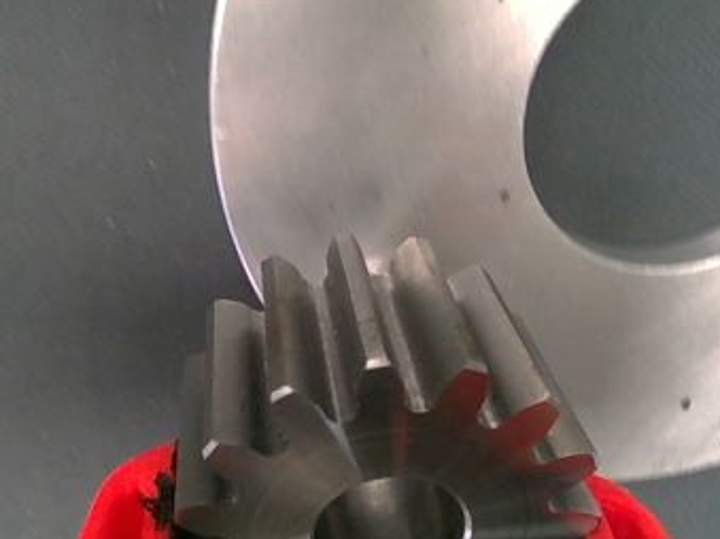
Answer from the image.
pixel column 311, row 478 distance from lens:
7.7 cm.
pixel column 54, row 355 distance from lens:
13.3 cm.
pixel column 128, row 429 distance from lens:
14.2 cm.
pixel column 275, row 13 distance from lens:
10.6 cm.
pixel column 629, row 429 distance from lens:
14.4 cm.
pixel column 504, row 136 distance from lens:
11.8 cm.
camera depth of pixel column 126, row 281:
12.9 cm.
